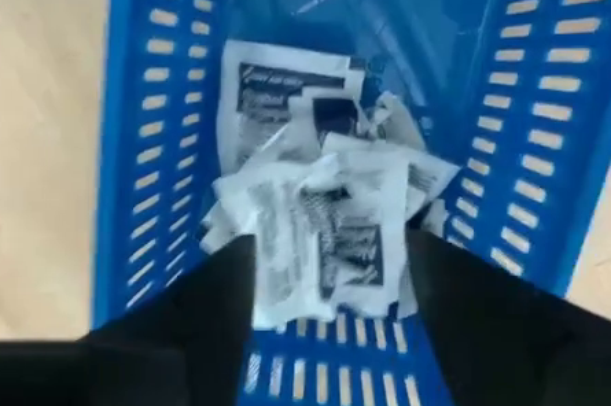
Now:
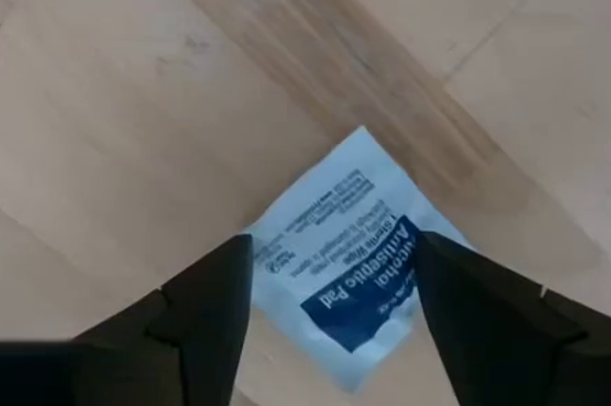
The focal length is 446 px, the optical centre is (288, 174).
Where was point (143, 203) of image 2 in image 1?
out of view
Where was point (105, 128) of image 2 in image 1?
out of view
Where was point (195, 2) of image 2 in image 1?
out of view
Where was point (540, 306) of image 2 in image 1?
on the gripper
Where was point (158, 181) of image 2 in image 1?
out of view
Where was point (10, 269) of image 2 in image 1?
out of view
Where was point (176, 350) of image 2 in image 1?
on the gripper
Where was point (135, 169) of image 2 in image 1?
out of view
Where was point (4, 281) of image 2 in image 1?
out of view
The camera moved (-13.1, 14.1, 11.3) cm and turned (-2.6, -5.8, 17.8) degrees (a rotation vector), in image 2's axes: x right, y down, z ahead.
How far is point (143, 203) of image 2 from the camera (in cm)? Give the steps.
Same point in image 1: out of view, so can't triangulate
Depth ≈ 10.1 cm
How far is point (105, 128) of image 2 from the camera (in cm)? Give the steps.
Same point in image 1: out of view, so can't triangulate
Depth ≈ 9.7 cm
